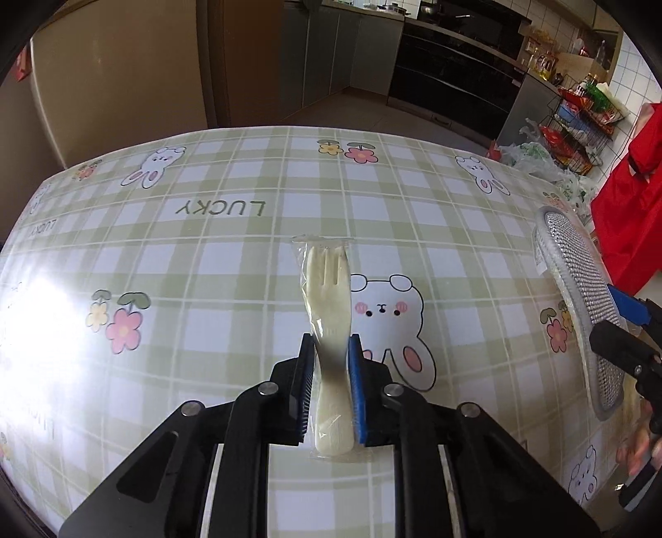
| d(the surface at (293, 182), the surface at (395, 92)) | 1906 mm. |
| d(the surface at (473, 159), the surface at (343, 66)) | 1632 mm. |
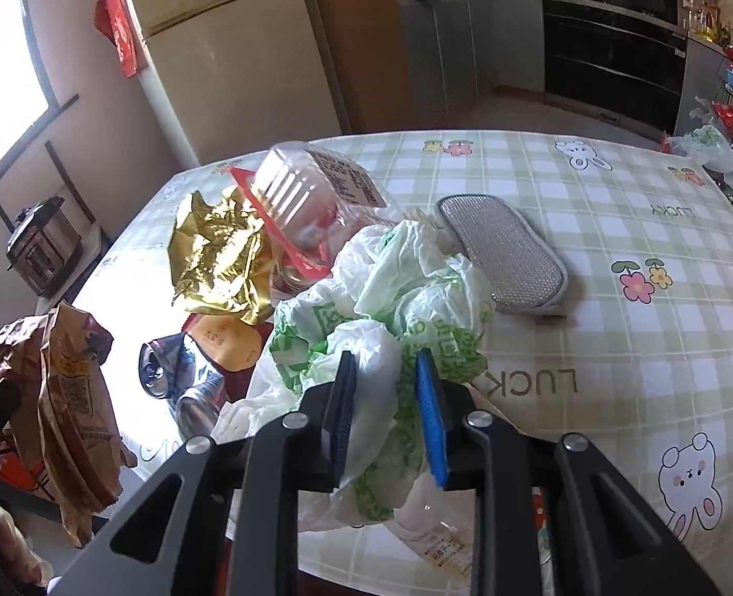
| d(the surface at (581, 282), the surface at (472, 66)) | 1743 mm. |
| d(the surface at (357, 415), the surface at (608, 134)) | 2008 mm. |
